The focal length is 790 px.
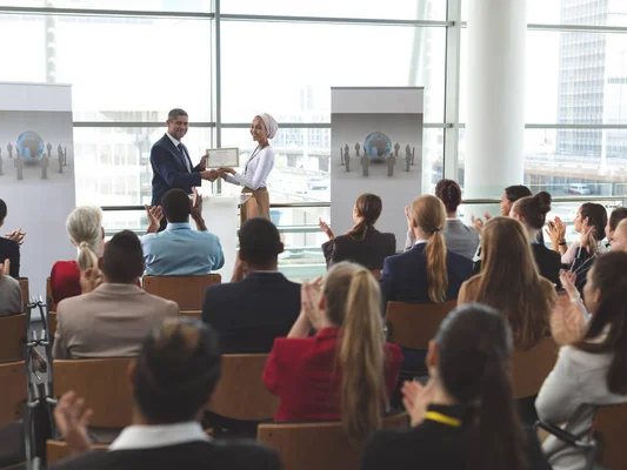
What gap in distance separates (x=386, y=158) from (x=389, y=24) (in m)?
2.47

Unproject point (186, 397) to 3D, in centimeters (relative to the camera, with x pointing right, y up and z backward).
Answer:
(-26, -34, -165)

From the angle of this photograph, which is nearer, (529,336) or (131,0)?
(529,336)

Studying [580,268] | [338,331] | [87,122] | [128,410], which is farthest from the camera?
[87,122]

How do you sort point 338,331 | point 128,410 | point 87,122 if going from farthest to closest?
point 87,122 → point 128,410 → point 338,331

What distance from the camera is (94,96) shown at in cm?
888

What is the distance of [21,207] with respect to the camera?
7217 mm

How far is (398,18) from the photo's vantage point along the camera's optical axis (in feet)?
32.2

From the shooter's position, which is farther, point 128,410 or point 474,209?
point 474,209

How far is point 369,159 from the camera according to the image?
8045mm

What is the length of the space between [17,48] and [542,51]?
647cm

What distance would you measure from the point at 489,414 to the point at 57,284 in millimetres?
3099

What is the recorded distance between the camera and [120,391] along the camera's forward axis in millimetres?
2866

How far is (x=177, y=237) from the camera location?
4855 mm

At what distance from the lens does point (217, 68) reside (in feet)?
29.8

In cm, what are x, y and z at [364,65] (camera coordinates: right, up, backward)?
(62, 210, -980)

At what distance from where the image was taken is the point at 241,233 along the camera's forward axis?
3.41m

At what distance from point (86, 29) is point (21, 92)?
1899 mm

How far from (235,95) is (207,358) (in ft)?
25.7

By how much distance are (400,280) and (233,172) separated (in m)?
3.38

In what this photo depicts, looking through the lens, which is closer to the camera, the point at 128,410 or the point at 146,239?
the point at 128,410

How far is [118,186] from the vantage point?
926 cm

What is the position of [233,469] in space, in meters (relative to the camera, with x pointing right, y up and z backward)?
(-0.16, -0.48, -1.63)
